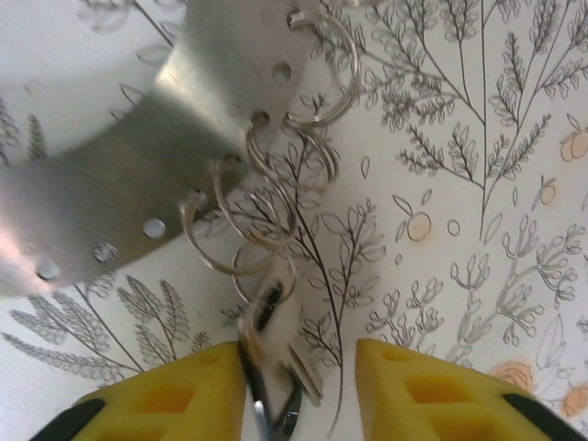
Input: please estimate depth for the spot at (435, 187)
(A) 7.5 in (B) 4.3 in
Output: B
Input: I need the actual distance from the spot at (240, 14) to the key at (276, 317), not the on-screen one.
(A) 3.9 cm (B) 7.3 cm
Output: B
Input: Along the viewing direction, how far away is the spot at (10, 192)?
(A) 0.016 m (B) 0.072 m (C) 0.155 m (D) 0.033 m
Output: B
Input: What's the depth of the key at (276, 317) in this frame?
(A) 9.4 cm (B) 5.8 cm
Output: A
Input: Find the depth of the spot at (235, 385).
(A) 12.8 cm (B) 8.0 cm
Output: B
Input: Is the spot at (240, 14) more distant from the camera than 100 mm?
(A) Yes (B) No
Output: B
